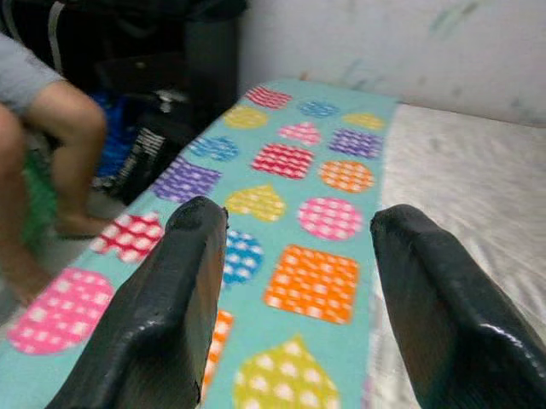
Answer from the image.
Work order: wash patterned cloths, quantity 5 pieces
Query: Work out how far the spot at pixel column 266, row 383 is from the camera's viewpoint. [mm]
Result: 429 millimetres.
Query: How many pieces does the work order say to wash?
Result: 5 pieces
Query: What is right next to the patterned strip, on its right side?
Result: A whitish, wrinkled surface
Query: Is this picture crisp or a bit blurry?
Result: A bit blurry
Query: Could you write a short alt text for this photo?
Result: Two dark gripper fingers reach over a teal surface patterned with colourful dotted shapes, with a person's bare legs at the left.
